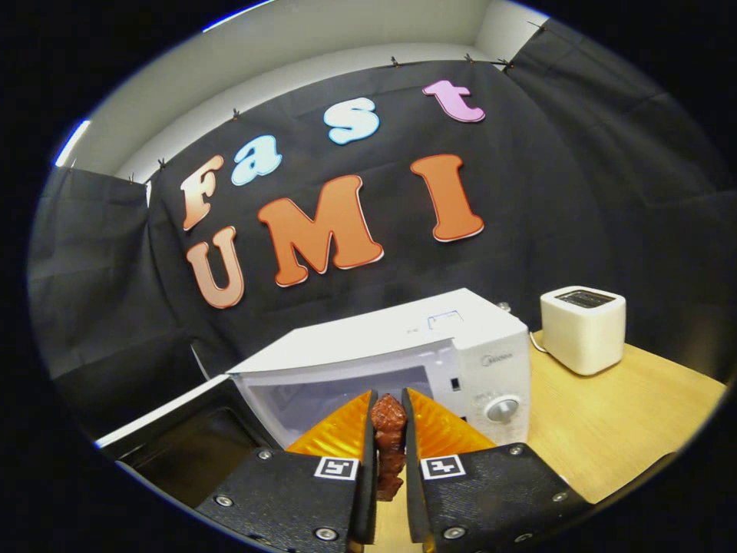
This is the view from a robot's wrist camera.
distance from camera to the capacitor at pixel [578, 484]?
This photo doesn't show any capacitor.
